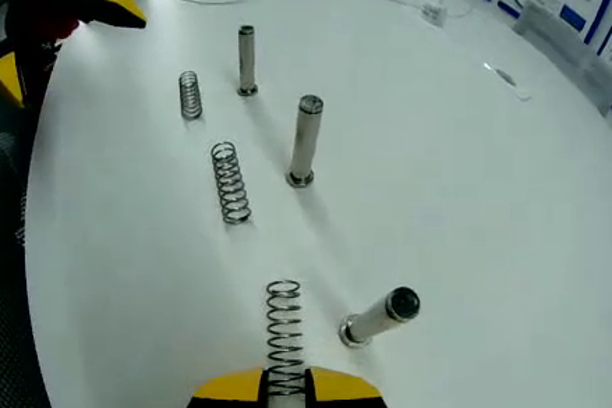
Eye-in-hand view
Please identify which of the end spring and the end pin is nearest the camera.
the end pin
I'm wondering whether the end spring is less wide than 4 centimetres. Reply YES or NO.
YES
how far away is the end pin seen at column 379, row 318 from the end spring seen at column 283, row 332
5.6 centimetres
